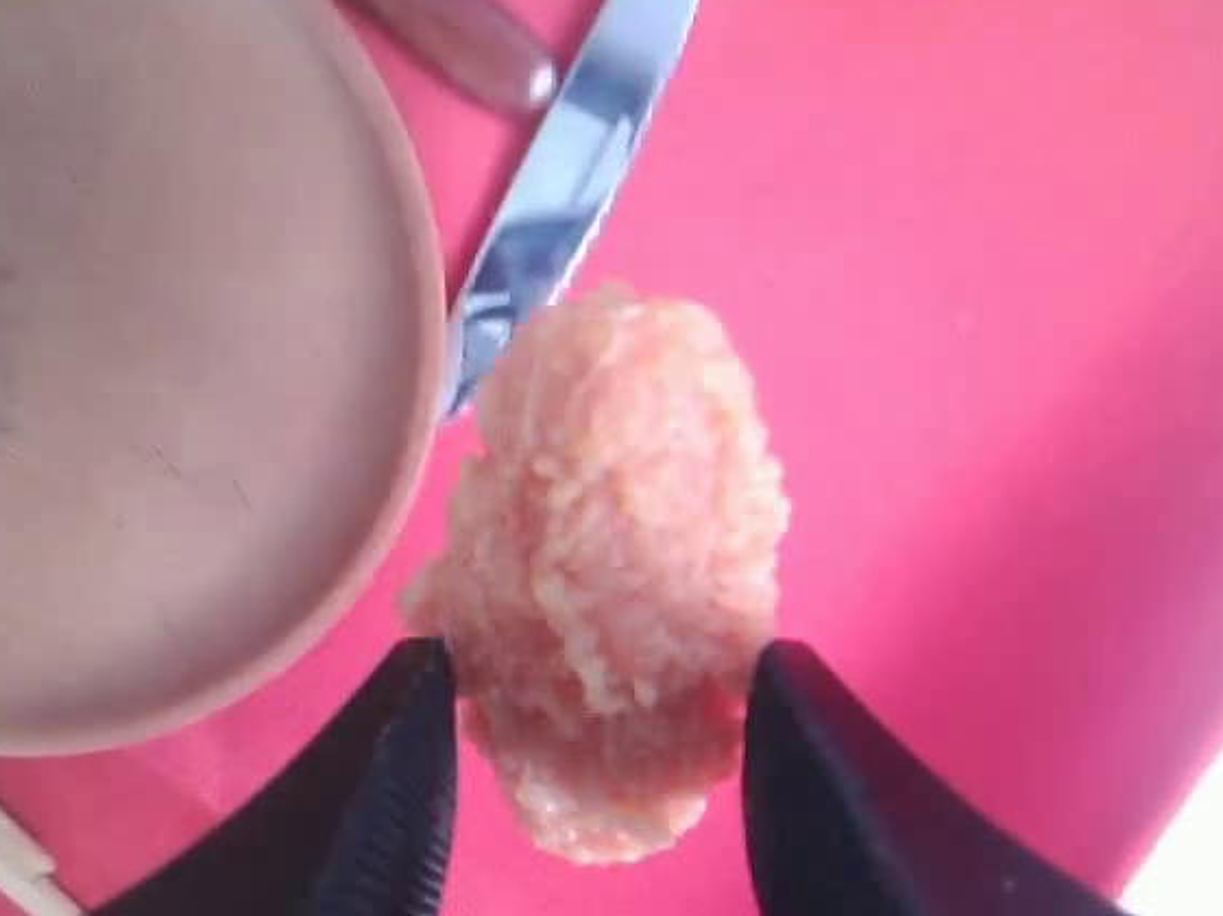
Q1. Width of the orange crumbly morsel greater than 8 cm? Reply YES or NO.
A1. NO

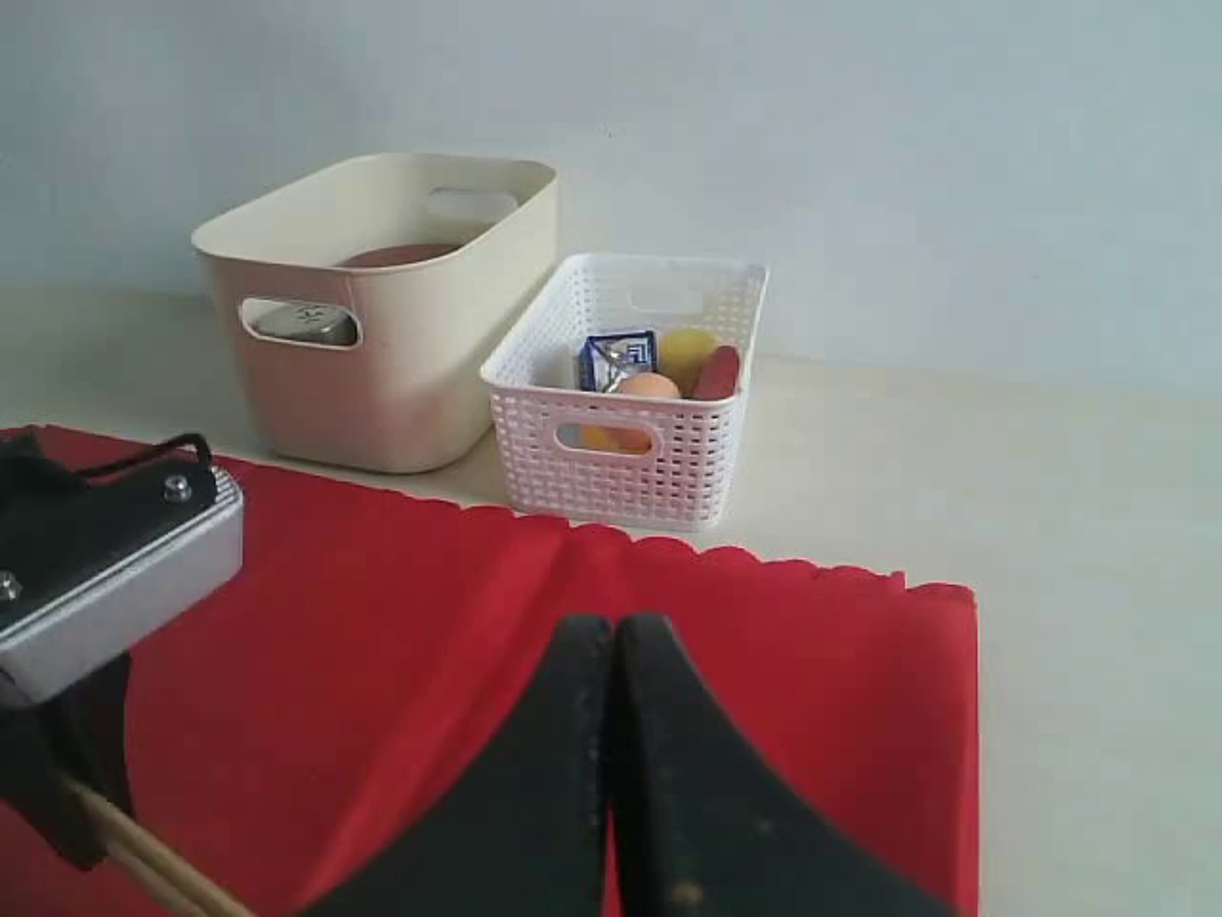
Q2. Width of the bin greater than 42 cm? Reply YES or NO.
A2. NO

